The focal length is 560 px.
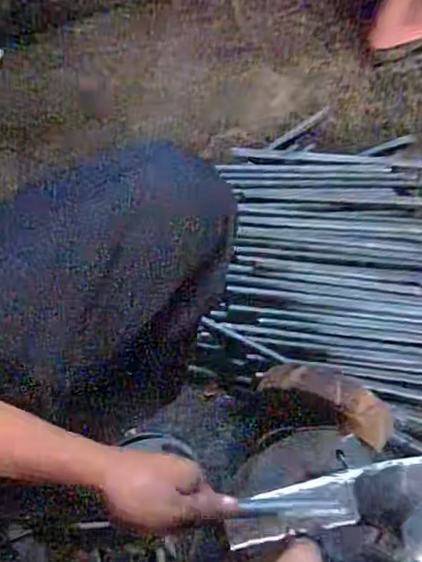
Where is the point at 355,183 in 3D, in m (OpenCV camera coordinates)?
(0.239, -0.150, 1.000)

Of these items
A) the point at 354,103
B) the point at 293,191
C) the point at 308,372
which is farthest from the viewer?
the point at 354,103

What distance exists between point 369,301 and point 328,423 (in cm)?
26.7

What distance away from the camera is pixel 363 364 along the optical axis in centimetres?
85.3

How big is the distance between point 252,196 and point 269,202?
0.095 feet

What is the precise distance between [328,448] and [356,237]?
39.3 cm

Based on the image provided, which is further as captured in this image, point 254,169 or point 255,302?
point 254,169

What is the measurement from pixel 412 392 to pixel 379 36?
0.665 m

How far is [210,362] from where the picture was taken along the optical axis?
2.761 ft

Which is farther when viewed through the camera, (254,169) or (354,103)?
(354,103)

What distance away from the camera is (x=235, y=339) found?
84.5 cm

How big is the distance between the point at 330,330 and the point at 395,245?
186 mm

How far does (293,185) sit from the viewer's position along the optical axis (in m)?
0.976

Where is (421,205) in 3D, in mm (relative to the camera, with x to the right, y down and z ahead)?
(344, -111, 988)

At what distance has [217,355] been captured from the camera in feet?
2.765

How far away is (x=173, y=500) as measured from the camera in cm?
39.0

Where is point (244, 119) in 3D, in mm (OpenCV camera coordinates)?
(56, -275, 1077)

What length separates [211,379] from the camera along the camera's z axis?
2.739 ft

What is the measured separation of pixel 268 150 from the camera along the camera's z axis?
3.359 ft

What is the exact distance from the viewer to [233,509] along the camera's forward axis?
1.372 ft

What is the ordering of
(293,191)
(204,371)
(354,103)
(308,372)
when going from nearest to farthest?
(308,372) → (204,371) → (293,191) → (354,103)
